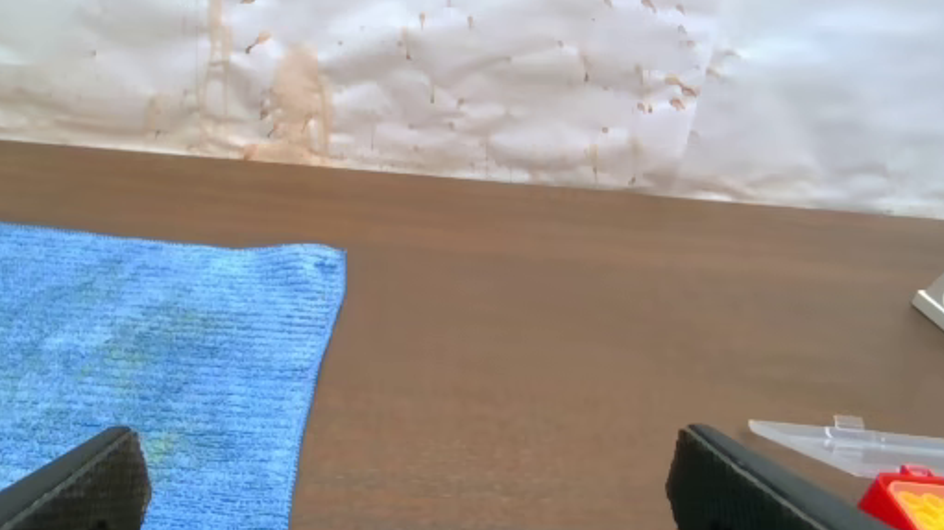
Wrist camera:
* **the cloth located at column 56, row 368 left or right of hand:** left
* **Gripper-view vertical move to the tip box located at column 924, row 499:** down
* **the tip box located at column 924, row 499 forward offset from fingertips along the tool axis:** 4.3 inches
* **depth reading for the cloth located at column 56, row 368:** 13.5 inches
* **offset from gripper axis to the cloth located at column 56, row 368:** left by 8.1 inches, then down by 5.6 inches
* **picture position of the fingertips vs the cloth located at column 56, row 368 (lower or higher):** lower
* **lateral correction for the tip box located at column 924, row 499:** right
